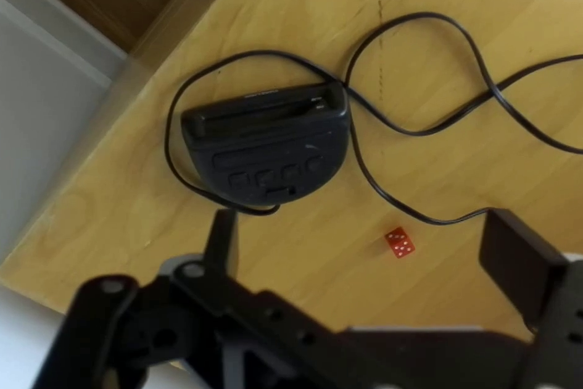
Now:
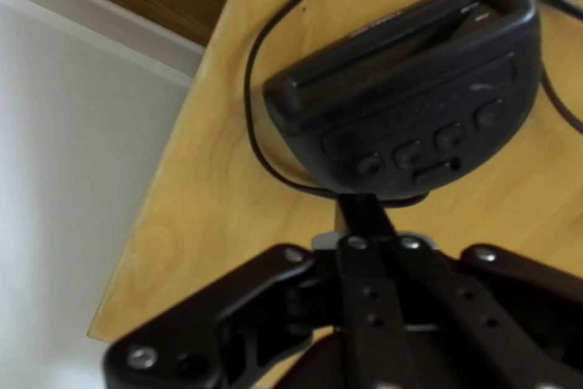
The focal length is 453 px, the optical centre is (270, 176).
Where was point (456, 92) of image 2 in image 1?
[298, 146]
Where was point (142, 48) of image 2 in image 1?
[65, 39]
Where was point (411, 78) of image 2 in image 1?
[273, 132]
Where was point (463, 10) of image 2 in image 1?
[312, 99]
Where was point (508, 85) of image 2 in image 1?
[327, 149]
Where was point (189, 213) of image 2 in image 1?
[105, 192]
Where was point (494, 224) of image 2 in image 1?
[318, 239]
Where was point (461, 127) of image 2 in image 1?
[298, 168]
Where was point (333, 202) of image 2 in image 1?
[213, 204]
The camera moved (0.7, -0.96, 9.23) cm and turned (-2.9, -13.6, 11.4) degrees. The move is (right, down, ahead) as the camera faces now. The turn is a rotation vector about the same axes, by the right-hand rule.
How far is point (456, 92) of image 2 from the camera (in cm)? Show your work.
Match in image 1: (298, 146)
Lens distortion: small
Without the rotation = (298, 146) rotated by (2.9, 13.6, -11.4) degrees = (400, 105)
Parallax in x = 400 - 456 = -56 px
Pixels from centre = 400 - 270 = 130 px
Depth = (focal length * move right - pixels from centre * move ahead) / parallax = (453 * 0.7 - 130 * 9.23) / (-56) = (317.1 - 1199.9) / (-56) = -882.8 / (-56) = 15.8 cm
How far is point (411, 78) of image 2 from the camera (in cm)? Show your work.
Match in image 1: (273, 132)
Lens distortion: small
Without the rotation = (273, 132) rotated by (2.9, 13.6, -11.4) degrees = (371, 97)
Parallax in x = 371 - 411 = -40 px
Pixels from centre = 371 - 270 = 101 px
Depth = (focal length * move right - pixels from centre * move ahead) / parallax = (453 * 0.7 - 101 * 9.23) / (-40) = (317.1 - 932.23) / (-40) = -615.13 / (-40) = 15.4 cm
